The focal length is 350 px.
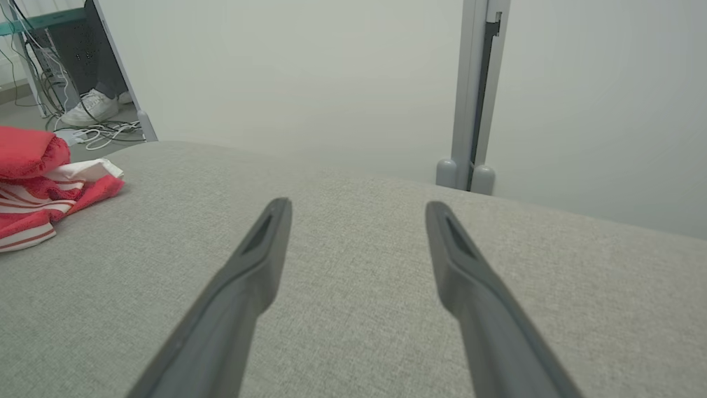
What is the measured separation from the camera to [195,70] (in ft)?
2.83

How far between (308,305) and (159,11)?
904 mm

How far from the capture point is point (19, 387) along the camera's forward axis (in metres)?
0.20

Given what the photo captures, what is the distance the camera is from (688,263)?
9.88 inches

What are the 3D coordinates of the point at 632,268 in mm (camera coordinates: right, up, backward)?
(212, -53, -248)

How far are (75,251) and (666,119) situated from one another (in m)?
0.73

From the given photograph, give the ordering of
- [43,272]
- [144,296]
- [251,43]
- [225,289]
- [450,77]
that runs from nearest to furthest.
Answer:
[225,289] → [144,296] → [43,272] → [450,77] → [251,43]

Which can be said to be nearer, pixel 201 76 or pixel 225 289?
pixel 225 289

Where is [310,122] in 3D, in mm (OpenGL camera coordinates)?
(-100, 176, -773)

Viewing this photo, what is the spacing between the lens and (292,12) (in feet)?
2.12

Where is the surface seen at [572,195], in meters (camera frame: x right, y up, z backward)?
(0.380, 0.006, -0.574)

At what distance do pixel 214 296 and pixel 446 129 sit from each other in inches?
23.86

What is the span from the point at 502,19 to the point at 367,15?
22.5cm

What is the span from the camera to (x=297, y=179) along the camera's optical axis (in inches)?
15.82

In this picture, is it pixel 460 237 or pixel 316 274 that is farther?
pixel 316 274

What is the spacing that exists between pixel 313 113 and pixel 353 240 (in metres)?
0.52

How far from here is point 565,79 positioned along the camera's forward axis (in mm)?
488

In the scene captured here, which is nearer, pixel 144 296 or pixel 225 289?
pixel 225 289

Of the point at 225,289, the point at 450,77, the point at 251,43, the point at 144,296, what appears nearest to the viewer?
the point at 225,289

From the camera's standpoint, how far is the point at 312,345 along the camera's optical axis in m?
0.21

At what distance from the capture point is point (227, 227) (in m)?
0.32

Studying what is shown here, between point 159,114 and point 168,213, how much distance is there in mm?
854

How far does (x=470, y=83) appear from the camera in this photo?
56.2cm
